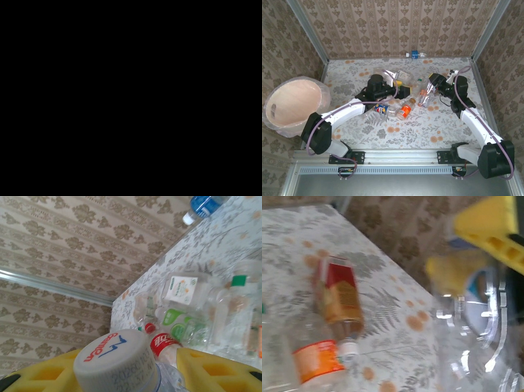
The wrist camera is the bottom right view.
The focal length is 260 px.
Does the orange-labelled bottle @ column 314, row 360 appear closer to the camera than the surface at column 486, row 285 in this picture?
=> Nope
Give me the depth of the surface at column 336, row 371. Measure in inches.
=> About 12.0 inches from the camera.
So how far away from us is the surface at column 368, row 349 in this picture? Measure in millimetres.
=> Close to 421 millimetres.
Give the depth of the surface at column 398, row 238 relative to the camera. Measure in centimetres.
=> Approximately 72.2 centimetres.
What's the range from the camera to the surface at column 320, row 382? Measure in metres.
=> The surface at column 320, row 382 sits about 0.299 metres away.
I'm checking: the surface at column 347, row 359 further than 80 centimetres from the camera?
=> Nope
